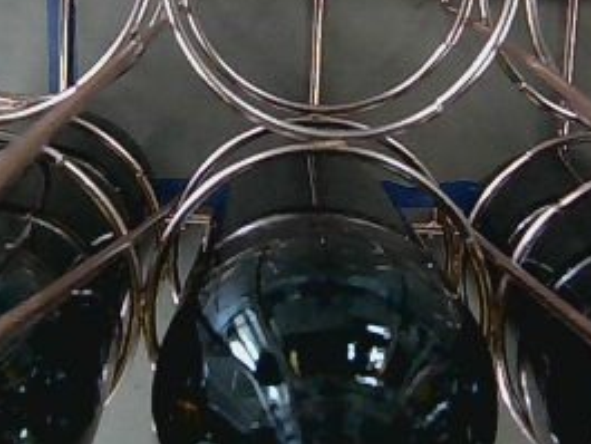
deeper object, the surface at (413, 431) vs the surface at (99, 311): The surface at (99, 311).
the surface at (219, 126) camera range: 36.1 centimetres.
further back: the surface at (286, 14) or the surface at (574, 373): The surface at (286, 14).
